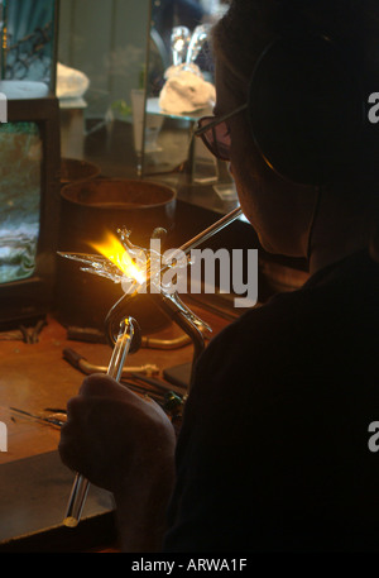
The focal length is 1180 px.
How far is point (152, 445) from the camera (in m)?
1.15
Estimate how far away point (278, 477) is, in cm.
96.9
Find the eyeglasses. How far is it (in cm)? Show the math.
Position in the image: (216, 133)
Edge pixels: (212, 153), (222, 115)
Size in the image = sqrt((222 - 212)**2 + (153 - 115)**2) = 39 px
Actual size ~ 4.0 cm
Distance = focal length * actual size / size in the image = 1180 * 4.0 / 39 = 121.0 cm
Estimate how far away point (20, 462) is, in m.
1.46
